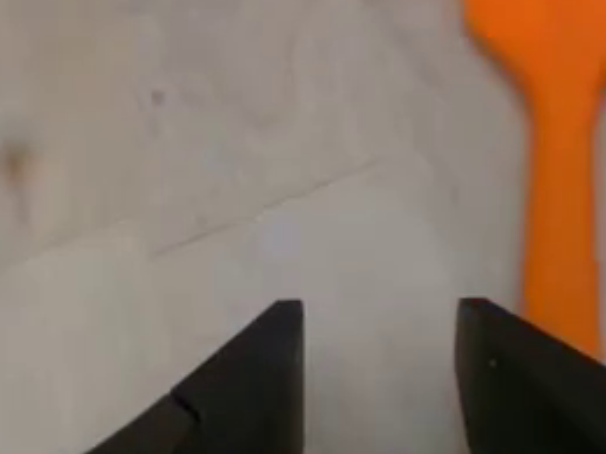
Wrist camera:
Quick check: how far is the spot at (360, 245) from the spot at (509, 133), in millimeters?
33 mm
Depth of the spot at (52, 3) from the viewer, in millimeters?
148 mm
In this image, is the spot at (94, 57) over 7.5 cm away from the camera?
yes
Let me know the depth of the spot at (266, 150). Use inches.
5.0 in
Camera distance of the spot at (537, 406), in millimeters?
77 mm
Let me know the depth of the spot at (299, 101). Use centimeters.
13.2 cm
